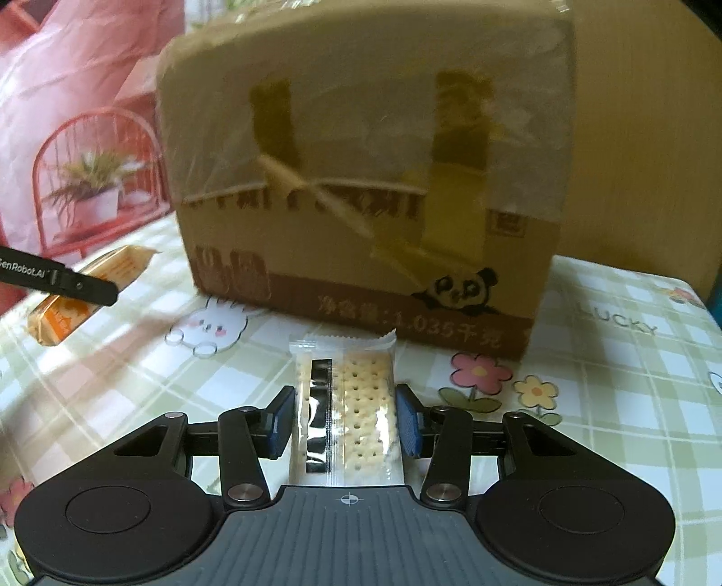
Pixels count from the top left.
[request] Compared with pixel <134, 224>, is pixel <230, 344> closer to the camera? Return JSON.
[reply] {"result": true}
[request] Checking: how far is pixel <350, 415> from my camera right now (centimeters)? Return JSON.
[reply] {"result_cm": 12.2}
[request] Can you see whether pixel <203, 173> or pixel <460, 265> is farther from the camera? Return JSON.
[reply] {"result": "pixel <203, 173>"}
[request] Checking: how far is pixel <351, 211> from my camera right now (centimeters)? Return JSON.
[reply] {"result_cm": 20.0}
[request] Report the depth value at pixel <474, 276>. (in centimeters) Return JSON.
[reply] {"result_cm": 19.2}
